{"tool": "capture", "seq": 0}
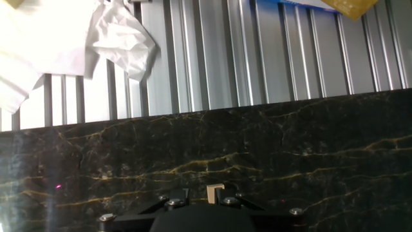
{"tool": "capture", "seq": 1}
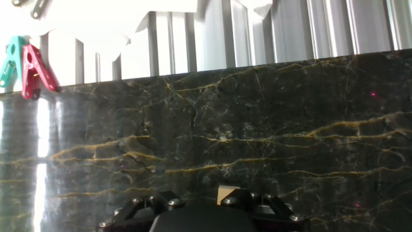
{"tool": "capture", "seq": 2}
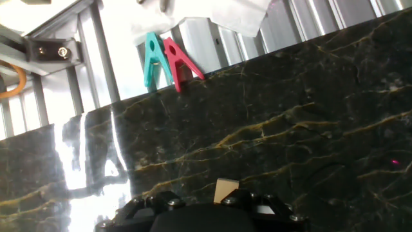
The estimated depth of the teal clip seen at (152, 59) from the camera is 293 mm.
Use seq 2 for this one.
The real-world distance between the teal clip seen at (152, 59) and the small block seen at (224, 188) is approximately 145 mm.
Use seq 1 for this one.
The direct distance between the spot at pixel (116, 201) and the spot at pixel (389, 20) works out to 319 mm.
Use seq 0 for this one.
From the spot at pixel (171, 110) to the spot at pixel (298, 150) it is 173 mm.
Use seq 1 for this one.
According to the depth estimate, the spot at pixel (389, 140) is 269 mm from the camera.
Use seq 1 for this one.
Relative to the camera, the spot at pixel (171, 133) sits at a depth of 287 mm.
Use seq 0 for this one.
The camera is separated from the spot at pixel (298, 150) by 382 mm.
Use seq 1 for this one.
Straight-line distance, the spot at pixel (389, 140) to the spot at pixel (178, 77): 208 mm.
